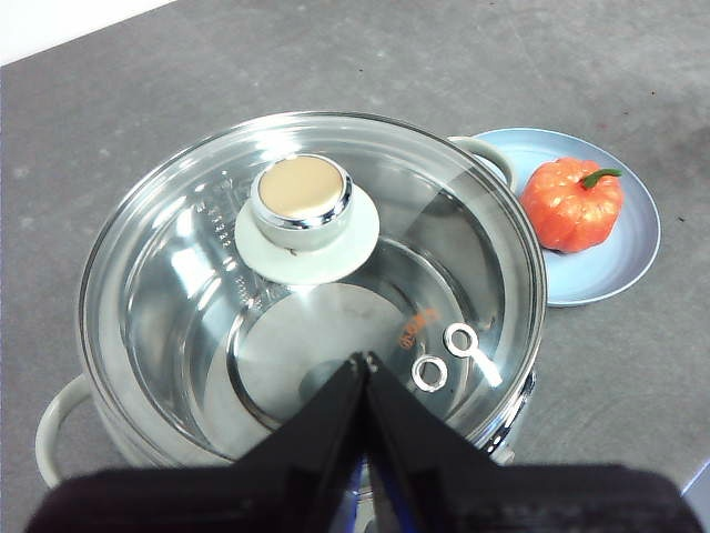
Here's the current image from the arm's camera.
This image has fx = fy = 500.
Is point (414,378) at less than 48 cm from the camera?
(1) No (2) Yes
(2)
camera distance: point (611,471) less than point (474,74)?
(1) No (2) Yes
(2)
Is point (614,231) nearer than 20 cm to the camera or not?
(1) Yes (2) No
(2)
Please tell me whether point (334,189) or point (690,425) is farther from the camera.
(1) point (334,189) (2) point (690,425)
(2)
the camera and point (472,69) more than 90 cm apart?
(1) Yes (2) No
(2)
